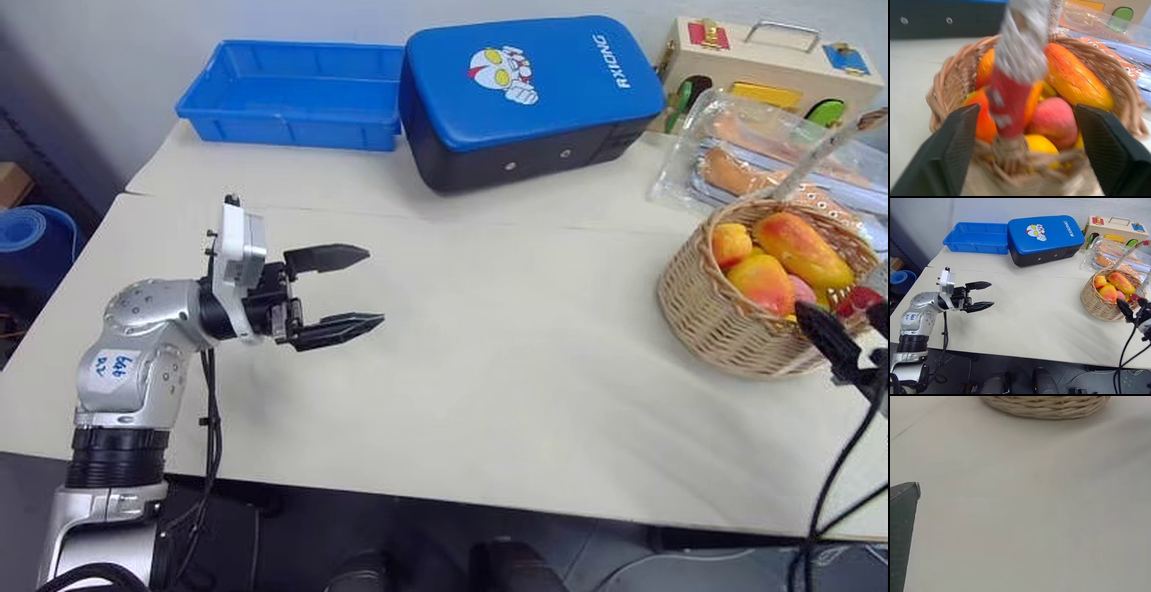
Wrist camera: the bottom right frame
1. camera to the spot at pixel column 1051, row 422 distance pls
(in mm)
Around 468 mm.
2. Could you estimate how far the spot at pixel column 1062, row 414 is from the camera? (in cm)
44.7 cm from the camera.
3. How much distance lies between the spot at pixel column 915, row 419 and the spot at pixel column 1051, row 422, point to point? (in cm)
Approximately 18.1 cm.
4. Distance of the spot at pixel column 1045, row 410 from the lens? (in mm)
It's 443 mm away.
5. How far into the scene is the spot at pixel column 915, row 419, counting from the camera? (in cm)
Maybe 45.9 cm.
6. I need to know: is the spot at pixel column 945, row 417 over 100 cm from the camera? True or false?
False.
